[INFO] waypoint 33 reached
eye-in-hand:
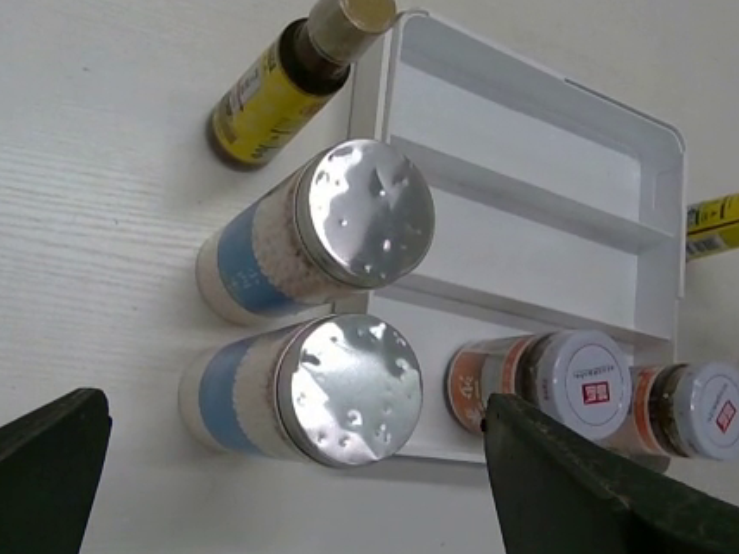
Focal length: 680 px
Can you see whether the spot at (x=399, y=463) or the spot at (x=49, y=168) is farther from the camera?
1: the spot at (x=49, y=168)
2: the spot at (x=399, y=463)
2: the spot at (x=399, y=463)
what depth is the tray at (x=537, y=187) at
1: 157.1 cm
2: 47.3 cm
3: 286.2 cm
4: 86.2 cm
2: 47.3 cm
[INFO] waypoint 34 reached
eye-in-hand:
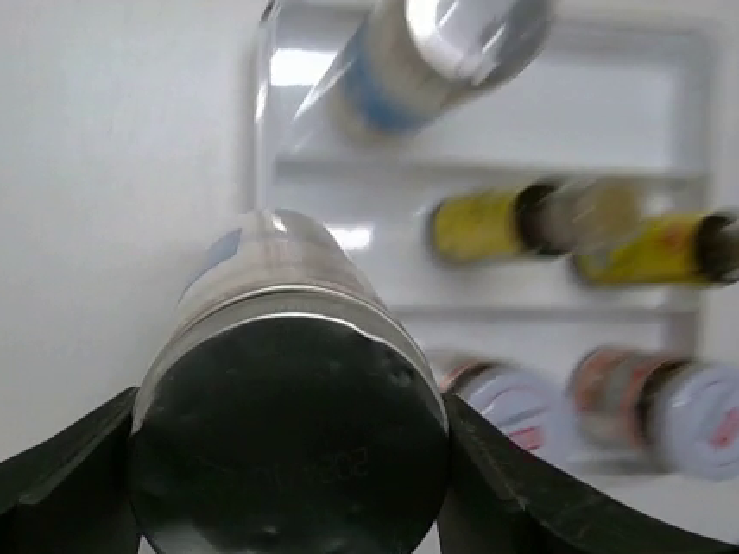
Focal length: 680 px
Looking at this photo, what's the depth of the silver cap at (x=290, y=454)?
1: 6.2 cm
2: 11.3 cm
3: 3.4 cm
2: 11.3 cm
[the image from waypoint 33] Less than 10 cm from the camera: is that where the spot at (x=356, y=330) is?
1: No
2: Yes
1: No
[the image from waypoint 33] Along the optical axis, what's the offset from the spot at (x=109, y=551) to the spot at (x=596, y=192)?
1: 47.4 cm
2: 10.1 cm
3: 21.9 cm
3: 21.9 cm
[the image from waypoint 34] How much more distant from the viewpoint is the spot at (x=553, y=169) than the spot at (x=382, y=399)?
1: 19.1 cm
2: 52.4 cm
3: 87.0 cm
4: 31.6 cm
4: 31.6 cm
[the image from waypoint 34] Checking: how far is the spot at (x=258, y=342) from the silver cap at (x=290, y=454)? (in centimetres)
2.0 cm
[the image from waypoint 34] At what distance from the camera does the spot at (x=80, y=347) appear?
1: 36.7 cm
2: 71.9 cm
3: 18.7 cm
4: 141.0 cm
1: 36.7 cm
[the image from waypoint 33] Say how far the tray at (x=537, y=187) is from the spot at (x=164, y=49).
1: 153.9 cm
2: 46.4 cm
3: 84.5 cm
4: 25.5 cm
4: 25.5 cm
